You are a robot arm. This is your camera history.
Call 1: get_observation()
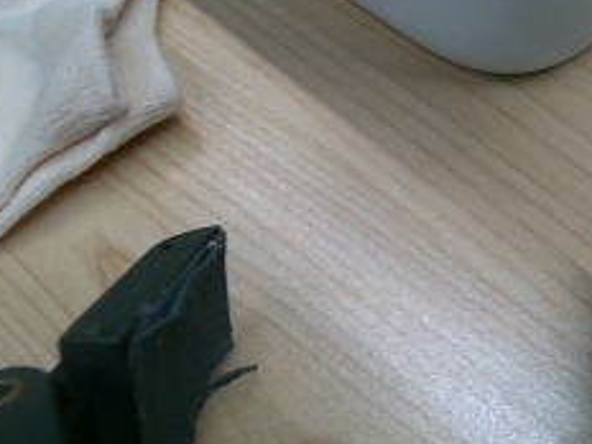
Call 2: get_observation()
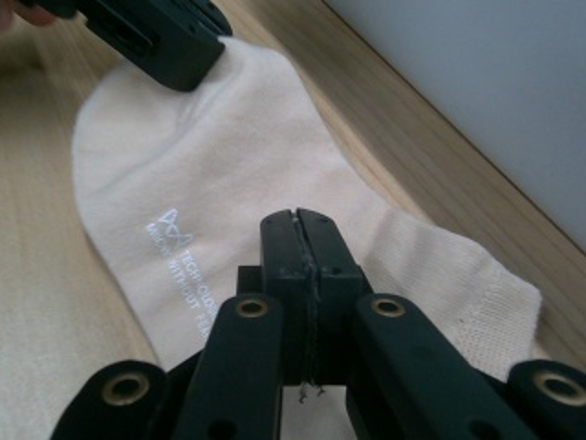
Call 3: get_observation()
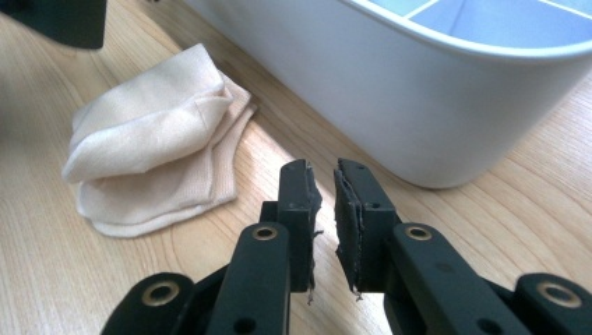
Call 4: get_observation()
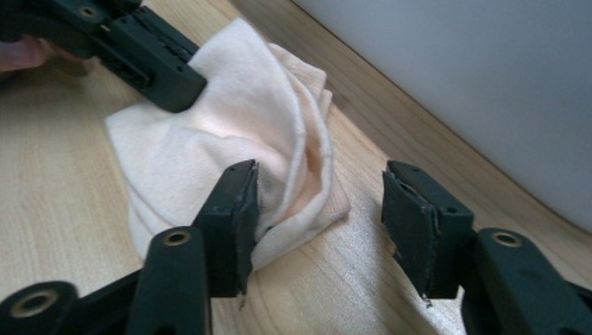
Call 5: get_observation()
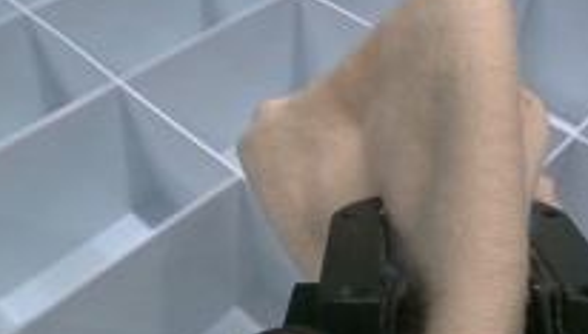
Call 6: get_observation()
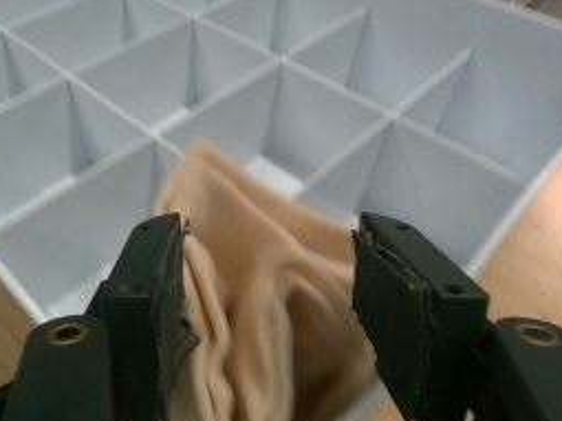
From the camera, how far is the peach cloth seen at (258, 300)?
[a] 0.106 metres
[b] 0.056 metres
a
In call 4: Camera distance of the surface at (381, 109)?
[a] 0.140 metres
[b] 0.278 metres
a
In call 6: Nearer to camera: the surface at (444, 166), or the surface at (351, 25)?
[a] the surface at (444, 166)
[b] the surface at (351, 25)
a
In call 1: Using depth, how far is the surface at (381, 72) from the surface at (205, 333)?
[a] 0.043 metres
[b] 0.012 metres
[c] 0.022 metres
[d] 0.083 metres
d
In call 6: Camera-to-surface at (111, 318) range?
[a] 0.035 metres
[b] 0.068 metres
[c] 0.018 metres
b
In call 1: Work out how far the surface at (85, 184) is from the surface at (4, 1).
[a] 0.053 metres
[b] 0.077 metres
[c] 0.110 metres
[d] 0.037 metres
a
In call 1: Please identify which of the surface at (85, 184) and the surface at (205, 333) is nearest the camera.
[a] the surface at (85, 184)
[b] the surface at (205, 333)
b
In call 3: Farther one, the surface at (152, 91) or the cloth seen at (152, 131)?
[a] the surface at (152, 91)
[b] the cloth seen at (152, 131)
a
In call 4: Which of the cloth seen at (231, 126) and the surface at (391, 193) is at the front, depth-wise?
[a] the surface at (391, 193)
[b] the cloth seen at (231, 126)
a
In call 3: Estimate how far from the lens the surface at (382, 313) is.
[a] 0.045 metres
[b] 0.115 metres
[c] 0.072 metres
b
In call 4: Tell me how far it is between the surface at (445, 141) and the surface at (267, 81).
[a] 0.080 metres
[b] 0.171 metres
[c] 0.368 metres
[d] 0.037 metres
a
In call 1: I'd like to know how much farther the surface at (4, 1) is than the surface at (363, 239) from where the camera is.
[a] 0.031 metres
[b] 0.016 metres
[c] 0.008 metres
a
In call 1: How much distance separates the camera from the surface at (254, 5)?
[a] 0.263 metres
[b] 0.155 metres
b
